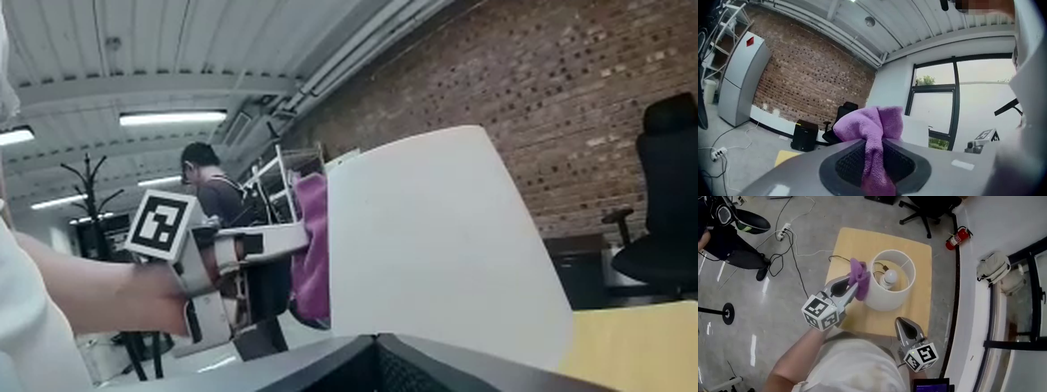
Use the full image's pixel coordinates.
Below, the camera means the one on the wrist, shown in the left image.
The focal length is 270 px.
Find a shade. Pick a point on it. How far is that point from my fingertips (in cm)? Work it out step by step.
Where the fingertips would meet: at (359, 327), depth ≈ 10.7 cm
Shade: at (426, 237), depth ≈ 16.3 cm
Forward = object depth - fingertip depth = 16.3 - 10.7 = 5.6 cm
Right of the fingertips ≈ 3.8 cm
Down from the fingertips ≈ -3.0 cm
Straight-line distance = √(forward² + right² + down²) = √(5.6² + 3.8² + (-3.0)²) = 7.4 cm
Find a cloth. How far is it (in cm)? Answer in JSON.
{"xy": [310, 251], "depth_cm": 25.1}
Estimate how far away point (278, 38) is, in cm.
240.9
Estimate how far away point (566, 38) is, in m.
1.439
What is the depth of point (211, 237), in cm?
23.1
